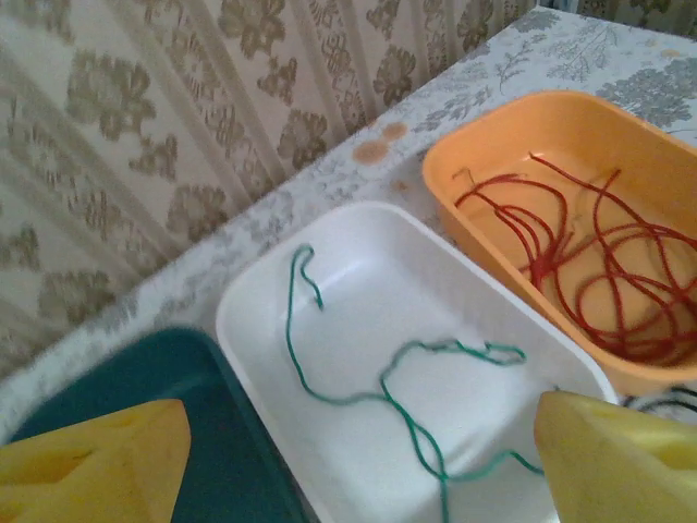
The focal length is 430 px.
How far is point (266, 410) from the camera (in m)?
0.251
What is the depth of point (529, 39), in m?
0.527
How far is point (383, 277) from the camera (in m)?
0.362
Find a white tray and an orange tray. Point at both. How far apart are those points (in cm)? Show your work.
White tray: at (251, 316), depth ≈ 32.6 cm
Orange tray: at (479, 153), depth ≈ 37.8 cm
Offset in the image plane ≈ 23.7 cm
Depth offset = 37.8 - 32.6 = 5.2 cm
Total distance = sqrt(offset in the image plane^2 + depth offset^2) = sqrt(23.7^2 + 5.2^2) = 24.3 cm
